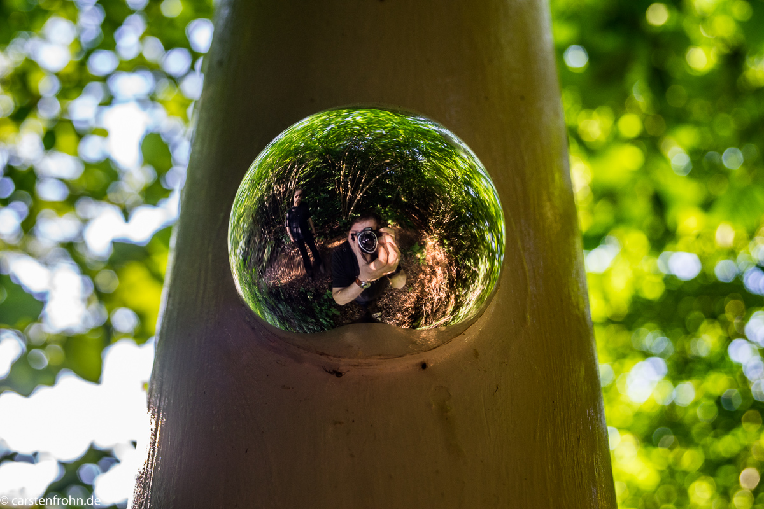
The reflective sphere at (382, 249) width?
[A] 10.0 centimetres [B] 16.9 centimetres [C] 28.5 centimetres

[A] 10.0 centimetres

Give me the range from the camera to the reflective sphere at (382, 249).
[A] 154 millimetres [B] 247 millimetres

[B] 247 millimetres

